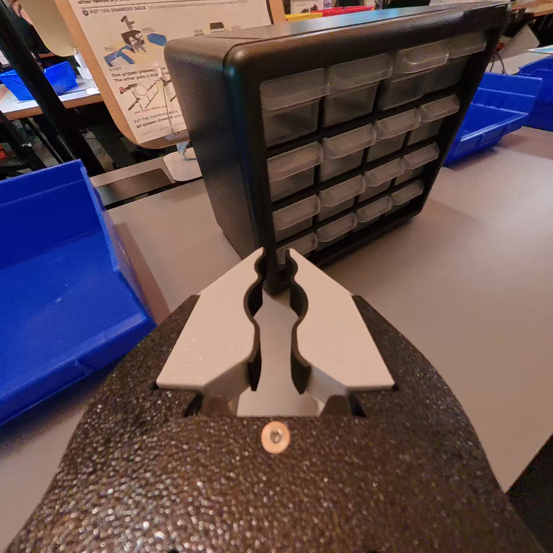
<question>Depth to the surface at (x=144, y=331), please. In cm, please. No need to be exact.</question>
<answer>22 centimeters</answer>
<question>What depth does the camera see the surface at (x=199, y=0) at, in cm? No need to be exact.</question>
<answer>37 centimeters</answer>
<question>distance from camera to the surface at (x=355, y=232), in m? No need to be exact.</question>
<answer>0.32 meters</answer>
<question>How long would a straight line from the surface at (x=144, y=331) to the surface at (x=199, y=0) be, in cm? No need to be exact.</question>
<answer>50 centimeters</answer>
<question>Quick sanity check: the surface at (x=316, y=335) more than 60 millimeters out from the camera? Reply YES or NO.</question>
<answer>YES</answer>
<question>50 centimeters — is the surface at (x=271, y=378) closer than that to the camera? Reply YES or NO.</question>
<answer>YES</answer>
